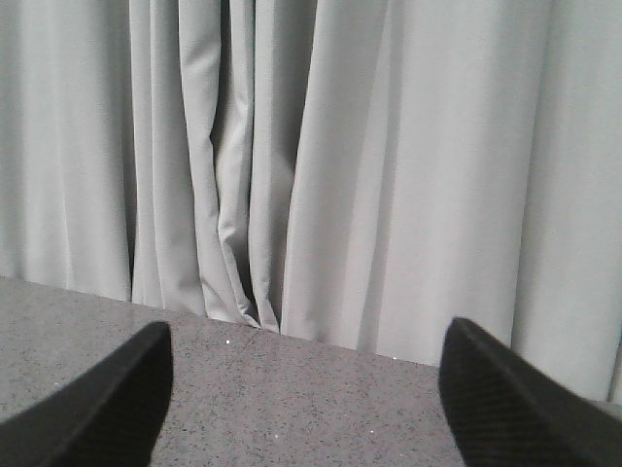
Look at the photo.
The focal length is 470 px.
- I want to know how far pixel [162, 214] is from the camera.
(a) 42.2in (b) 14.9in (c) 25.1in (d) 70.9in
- (c)
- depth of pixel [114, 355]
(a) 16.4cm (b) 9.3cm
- (b)
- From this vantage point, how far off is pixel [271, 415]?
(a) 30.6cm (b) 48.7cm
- (b)
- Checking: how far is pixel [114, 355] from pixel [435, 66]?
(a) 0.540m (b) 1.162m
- (a)
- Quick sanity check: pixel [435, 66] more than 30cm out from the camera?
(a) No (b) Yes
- (b)
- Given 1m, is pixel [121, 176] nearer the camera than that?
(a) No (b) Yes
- (b)
